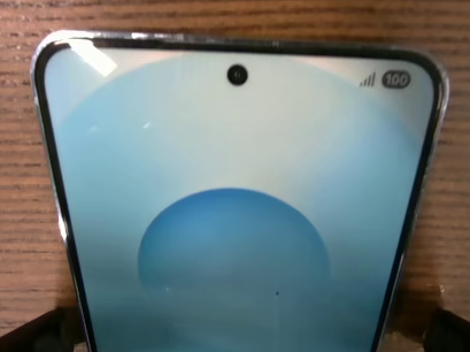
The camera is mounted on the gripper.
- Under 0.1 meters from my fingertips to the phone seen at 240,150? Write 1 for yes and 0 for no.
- 1
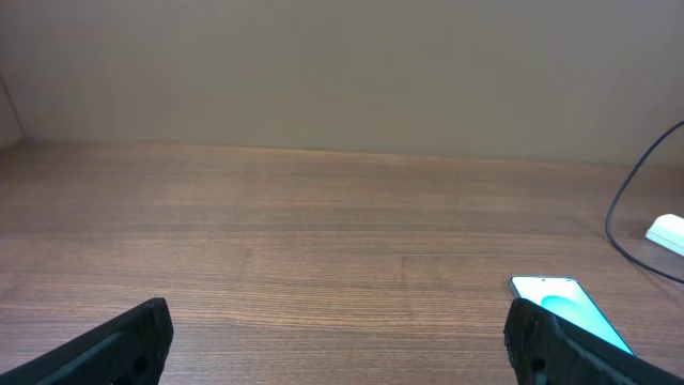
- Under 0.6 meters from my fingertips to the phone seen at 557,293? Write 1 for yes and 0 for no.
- 1
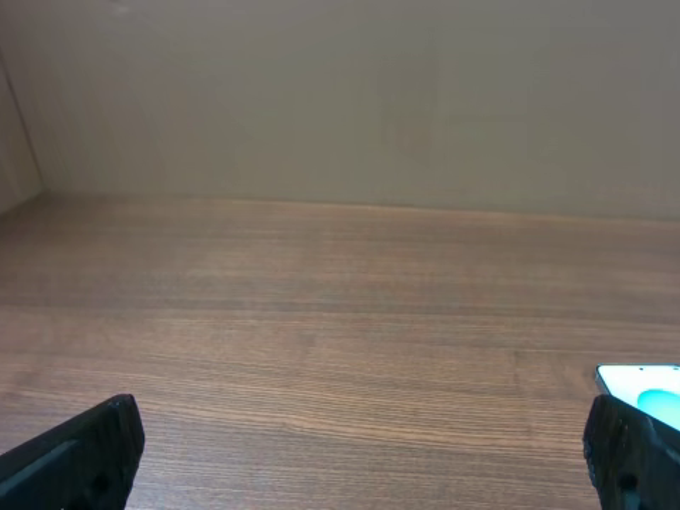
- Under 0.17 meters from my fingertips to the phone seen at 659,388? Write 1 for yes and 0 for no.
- 0
